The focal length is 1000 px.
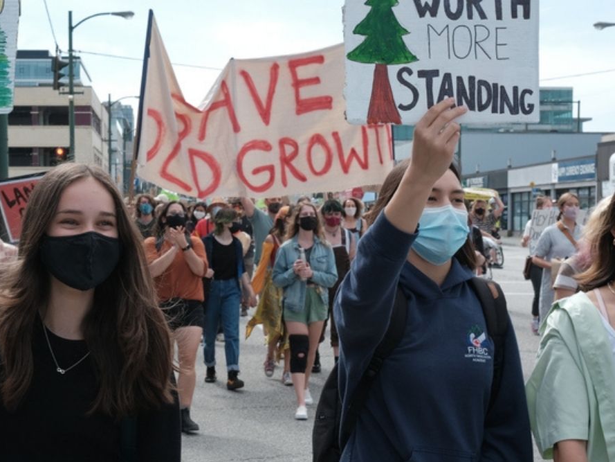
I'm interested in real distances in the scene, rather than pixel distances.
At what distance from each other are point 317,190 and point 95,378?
13.7 feet

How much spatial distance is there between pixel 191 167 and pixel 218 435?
7.96 feet

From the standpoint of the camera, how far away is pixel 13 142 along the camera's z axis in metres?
69.1

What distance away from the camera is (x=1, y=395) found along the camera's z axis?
247cm

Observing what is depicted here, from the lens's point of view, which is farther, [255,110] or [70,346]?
[255,110]

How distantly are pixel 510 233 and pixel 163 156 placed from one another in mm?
57191

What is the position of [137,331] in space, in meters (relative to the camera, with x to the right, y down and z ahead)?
(-0.46, 0.27, 2.65)

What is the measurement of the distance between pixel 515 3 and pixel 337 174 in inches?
122

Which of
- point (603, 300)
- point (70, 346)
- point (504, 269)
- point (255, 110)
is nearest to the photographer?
point (70, 346)

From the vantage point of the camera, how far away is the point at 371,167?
6811 millimetres

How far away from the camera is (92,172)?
2756 mm

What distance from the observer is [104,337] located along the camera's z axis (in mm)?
2625

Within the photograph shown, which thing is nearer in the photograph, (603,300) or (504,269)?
(603,300)

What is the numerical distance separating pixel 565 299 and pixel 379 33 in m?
1.09

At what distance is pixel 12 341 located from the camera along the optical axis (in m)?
2.48

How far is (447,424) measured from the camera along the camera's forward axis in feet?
9.19

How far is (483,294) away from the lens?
120 inches

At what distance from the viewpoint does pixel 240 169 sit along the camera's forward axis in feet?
22.3

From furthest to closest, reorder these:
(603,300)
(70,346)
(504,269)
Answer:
(504,269)
(603,300)
(70,346)

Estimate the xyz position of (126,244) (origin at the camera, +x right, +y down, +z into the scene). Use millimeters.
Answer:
(-504, 39, 2757)

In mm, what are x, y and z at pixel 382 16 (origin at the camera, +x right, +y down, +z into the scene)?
(258, -738, 3484)

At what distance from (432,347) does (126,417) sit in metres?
0.88

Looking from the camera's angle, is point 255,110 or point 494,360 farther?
point 255,110
